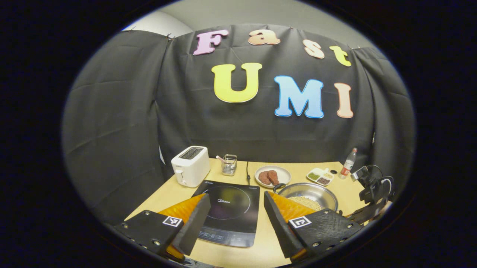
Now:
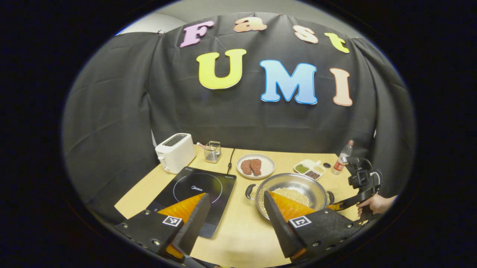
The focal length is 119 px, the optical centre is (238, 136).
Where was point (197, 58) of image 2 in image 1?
[212, 69]
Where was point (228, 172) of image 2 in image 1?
[249, 183]
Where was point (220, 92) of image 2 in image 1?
[236, 105]
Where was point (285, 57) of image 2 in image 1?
[296, 73]
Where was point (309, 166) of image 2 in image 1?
[319, 174]
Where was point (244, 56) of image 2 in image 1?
[260, 70]
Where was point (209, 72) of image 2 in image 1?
[225, 85]
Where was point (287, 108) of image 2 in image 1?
[298, 122]
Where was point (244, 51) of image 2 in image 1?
[260, 66]
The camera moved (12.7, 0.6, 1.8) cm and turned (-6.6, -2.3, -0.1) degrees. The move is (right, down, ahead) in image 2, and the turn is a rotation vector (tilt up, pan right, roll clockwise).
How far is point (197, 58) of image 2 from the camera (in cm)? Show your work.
Match in image 1: (212, 69)
Lens distortion: too large to triangulate
Depth by eye ~ 60.0 cm
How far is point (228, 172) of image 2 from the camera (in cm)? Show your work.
Match in image 1: (249, 183)
Lens distortion: too large to triangulate
Depth by eye ~ 60.4 cm
